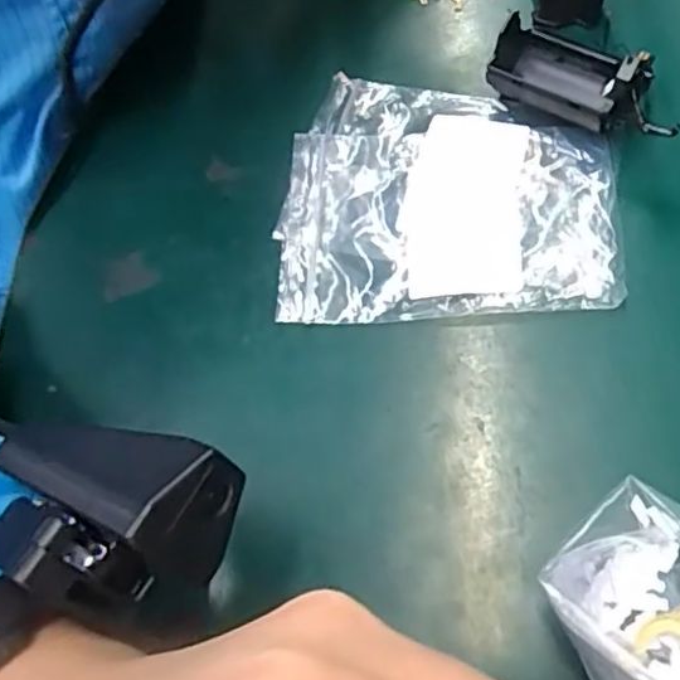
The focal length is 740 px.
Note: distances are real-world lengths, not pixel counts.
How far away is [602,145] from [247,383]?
0.636 ft

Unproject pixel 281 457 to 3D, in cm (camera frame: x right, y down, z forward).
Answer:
(-2.1, 4.4, 30.5)

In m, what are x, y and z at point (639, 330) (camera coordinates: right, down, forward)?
(0.123, -0.004, 0.295)

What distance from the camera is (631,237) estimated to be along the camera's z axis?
31.1 centimetres

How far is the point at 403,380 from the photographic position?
0.307 metres

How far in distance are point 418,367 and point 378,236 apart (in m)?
0.065

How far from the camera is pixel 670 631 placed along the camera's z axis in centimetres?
24.0

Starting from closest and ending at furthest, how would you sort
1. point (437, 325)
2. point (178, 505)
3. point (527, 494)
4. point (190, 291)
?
1. point (178, 505)
2. point (527, 494)
3. point (437, 325)
4. point (190, 291)

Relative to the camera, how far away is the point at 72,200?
37.6 cm

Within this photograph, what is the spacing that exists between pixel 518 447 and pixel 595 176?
0.424 ft

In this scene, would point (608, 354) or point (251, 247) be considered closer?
point (608, 354)

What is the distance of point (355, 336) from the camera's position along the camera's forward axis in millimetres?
318

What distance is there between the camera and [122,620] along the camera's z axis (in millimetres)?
212

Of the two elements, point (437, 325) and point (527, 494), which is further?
point (437, 325)

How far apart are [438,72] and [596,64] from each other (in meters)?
0.082

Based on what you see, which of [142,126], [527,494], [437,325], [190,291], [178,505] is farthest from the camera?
[142,126]

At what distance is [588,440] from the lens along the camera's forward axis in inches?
11.28

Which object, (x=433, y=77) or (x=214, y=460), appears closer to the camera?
(x=214, y=460)

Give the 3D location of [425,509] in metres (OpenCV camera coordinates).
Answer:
(0.033, 0.062, 0.290)

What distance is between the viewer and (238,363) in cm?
32.5

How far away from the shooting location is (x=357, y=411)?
0.306 m

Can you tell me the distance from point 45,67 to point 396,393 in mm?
231

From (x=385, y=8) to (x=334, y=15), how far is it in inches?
1.19
